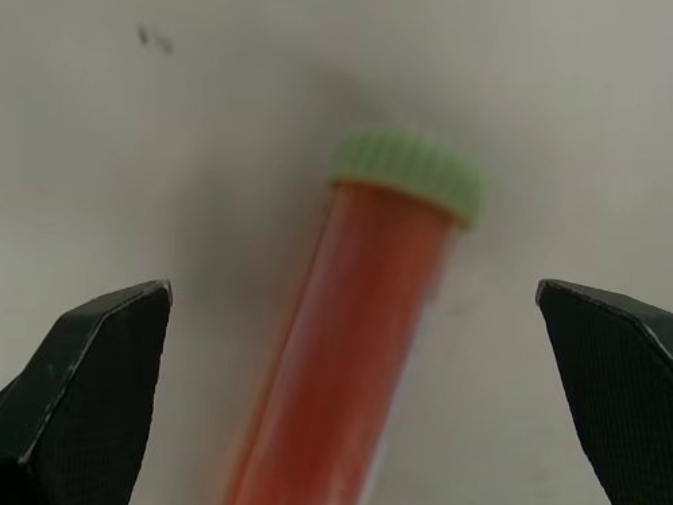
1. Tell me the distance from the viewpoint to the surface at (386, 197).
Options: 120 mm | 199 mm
120 mm
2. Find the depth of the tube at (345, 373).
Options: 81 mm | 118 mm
118 mm
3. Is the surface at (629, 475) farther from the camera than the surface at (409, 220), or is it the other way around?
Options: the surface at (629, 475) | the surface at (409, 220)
the surface at (409, 220)
